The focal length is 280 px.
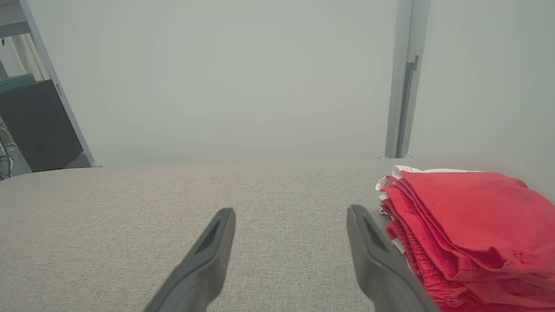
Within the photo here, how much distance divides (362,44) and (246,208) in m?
0.542

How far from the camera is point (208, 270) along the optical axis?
0.249 ft

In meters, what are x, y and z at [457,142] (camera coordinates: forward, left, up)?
(0.765, -0.502, 0.037)

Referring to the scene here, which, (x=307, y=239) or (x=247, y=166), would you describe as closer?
(x=307, y=239)

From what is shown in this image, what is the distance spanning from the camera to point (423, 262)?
206 millimetres

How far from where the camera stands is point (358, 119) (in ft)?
2.562

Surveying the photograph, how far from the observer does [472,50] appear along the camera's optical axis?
67.2 centimetres

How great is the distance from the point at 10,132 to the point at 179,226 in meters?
1.485

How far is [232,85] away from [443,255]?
0.700 meters

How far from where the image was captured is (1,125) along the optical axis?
4.143ft

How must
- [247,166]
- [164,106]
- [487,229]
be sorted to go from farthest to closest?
[164,106] → [247,166] → [487,229]

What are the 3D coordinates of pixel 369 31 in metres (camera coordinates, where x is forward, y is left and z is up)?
(0.694, -0.220, 0.294)

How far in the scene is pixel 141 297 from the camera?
0.830 feet

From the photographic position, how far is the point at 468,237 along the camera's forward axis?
20.1cm

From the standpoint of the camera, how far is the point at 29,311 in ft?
0.827

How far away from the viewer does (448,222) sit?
0.219m

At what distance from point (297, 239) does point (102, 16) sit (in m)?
0.805

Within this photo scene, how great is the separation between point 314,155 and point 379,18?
0.381 m

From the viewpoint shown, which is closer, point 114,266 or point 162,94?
point 114,266

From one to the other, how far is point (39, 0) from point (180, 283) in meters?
1.019

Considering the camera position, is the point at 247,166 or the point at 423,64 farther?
the point at 423,64

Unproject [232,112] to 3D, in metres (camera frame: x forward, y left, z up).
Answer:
(0.827, 0.130, 0.123)

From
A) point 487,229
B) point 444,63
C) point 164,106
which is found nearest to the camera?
point 487,229
